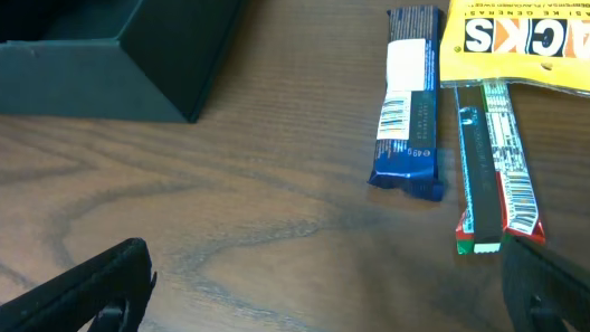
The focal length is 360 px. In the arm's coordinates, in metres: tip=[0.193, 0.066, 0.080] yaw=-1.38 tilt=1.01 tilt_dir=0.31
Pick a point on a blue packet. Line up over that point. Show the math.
Blue packet: at (405, 171)
Spot straight below the gripper: (356, 311)
Offset right in the image ≈ 0.029 m
Offset up in the image ≈ 0.060 m
Image right, in the arm's axes = (cos(yaw), sin(yaw)) = (cos(-1.38), sin(-1.38)) = (0.190, -0.982)
Image up, in the arm's axes = (-sin(yaw), cos(yaw)) = (0.982, 0.190)
Move = offset right * image right + offset up * image up = 0.029 * (0.190, -0.982) + 0.060 * (0.982, 0.190) = (0.064, -0.017) m
Goal = tip + move = (0.193, 0.066) + (0.064, -0.017) = (0.257, 0.049) m
Distance to move = sqrt(0.064^2 + (-0.017)^2) = 0.066 m
Lined up before moving (within 0.02 m)? 0.066 >= 0.02, so no
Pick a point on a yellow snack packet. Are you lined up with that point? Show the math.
Yellow snack packet: at (549, 27)
Spot straight below the gripper: (356, 311)
Offset right in the image ≈ 0.113 m
Offset up in the image ≈ 0.131 m
Image right, in the arm's axes = (cos(yaw), sin(yaw)) = (cos(-1.38), sin(-1.38)) = (0.190, -0.982)
Image up, in the arm's axes = (-sin(yaw), cos(yaw)) = (0.982, 0.190)
Move = offset right * image right + offset up * image up = 0.113 * (0.190, -0.982) + 0.131 * (0.982, 0.190) = (0.150, -0.086) m
Goal = tip + move = (0.193, 0.066) + (0.150, -0.086) = (0.343, -0.020) m
Distance to move = sqrt(0.150^2 + (-0.086)^2) = 0.173 m
Lined up (within 0.02 m)? 0.173 >= 0.02, so no
